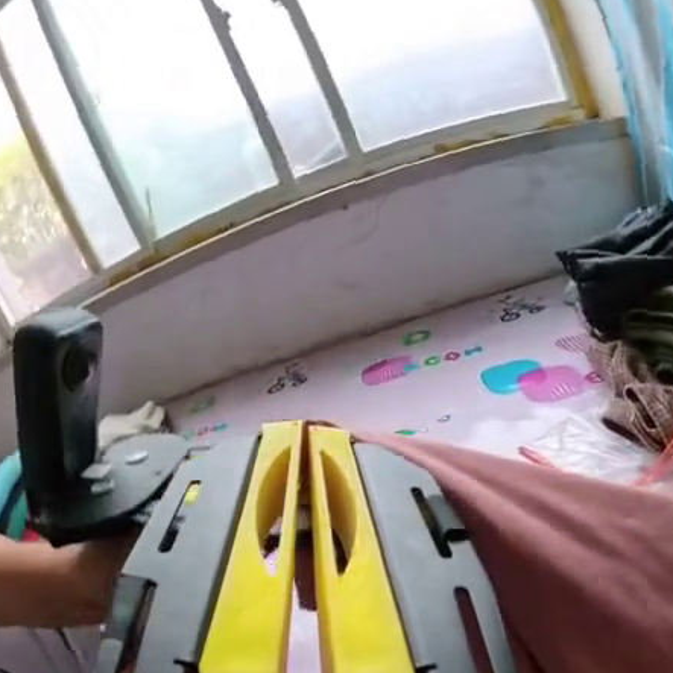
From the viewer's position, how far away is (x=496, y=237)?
1.482m

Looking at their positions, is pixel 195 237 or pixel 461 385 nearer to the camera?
pixel 461 385

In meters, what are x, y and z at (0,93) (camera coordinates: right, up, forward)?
(-1.567, 1.280, 1.520)

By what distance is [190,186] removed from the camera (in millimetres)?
1724

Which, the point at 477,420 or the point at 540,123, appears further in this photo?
the point at 540,123

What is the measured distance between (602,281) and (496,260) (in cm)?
71.3

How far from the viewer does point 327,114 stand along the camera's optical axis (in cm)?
159.3

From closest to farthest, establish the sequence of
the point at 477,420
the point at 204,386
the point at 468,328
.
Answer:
1. the point at 477,420
2. the point at 468,328
3. the point at 204,386

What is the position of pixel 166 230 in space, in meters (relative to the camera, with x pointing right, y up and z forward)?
(-0.739, 0.491, 1.784)

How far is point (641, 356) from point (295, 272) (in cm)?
112.1

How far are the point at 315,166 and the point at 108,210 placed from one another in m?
0.948

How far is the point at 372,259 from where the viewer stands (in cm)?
151.6

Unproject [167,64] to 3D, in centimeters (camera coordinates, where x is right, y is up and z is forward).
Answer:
(-66.3, 116.0, 152.4)

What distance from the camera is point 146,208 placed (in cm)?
175.2

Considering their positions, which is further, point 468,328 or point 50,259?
point 50,259

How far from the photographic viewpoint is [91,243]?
5.900 feet

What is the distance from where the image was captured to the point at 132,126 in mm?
1625

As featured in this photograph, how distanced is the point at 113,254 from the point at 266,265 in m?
0.850

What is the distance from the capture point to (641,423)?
682mm

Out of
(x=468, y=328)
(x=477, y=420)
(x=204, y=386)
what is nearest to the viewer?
(x=477, y=420)

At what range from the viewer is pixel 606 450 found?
2.314 feet

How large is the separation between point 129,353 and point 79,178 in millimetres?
880

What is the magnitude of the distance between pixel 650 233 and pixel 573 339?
35.3cm
